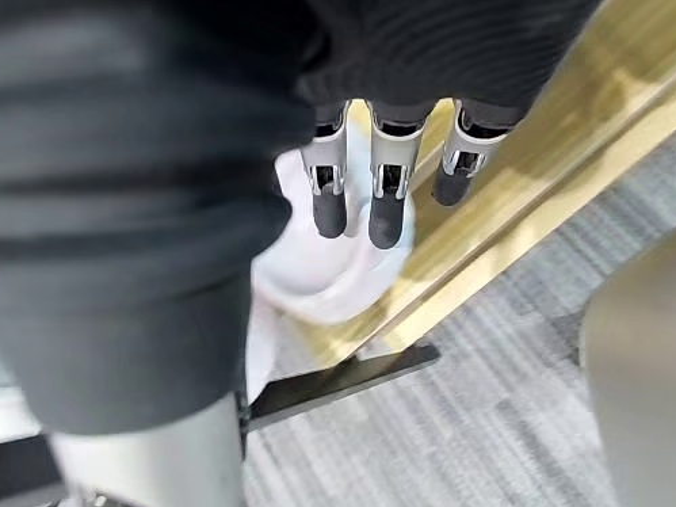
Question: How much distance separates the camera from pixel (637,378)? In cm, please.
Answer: I'd say 13 cm.

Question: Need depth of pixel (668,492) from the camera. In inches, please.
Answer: Its depth is about 5 in.

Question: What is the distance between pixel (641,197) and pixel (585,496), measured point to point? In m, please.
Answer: Straight line: 0.40 m.

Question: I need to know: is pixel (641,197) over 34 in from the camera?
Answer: no

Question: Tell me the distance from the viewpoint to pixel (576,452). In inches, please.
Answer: Somewhere near 21 in.

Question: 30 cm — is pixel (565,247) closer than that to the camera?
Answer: no

